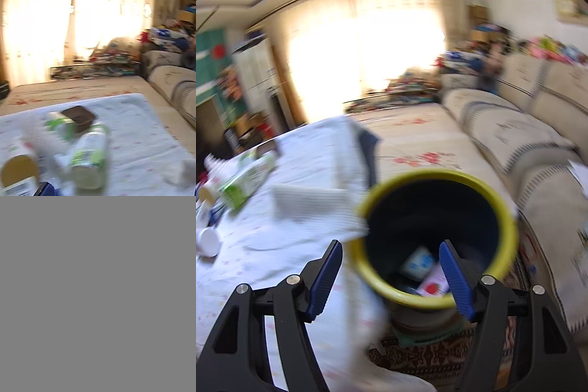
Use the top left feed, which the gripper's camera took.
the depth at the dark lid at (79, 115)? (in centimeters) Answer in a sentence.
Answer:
From the lens, the dark lid at (79, 115) is about 42.2 centimeters away.
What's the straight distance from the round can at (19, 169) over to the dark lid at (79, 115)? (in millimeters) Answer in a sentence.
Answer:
The round can at (19, 169) and the dark lid at (79, 115) sit about 202 millimeters from each other.
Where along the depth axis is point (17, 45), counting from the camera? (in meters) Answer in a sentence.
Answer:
Seen from the camera, point (17, 45) lies at a depth of 2.584 meters.
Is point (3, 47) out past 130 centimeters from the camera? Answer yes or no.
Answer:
Yes.
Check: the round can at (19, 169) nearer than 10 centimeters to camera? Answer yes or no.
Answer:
No.
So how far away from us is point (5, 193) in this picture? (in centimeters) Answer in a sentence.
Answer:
Point (5, 193) has a depth from the camera of 20.9 centimeters.
